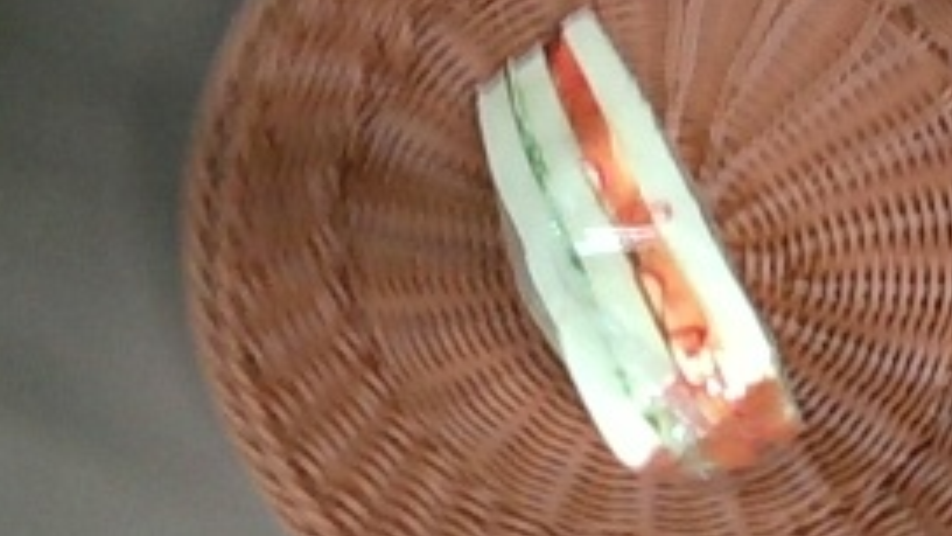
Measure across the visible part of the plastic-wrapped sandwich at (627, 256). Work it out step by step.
Physical span ≈ 5.4 cm
Endpoints: (534, 306), (704, 217)
Span in the image = √((704 − 534)² + (306 − 217)²) = 192 px
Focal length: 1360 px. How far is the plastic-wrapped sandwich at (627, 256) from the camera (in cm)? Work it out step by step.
Distance = focal length × physical span / span in the image = 1360 × 5.4 / 192 = 38.3 cm
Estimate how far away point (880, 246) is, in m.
0.446
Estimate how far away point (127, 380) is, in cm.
49.6
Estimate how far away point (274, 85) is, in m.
0.420
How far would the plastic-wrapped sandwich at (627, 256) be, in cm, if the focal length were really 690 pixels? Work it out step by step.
Distance = focal length × physical span / span in the image = 690 × 5.4 / 192 = 19.4 cm
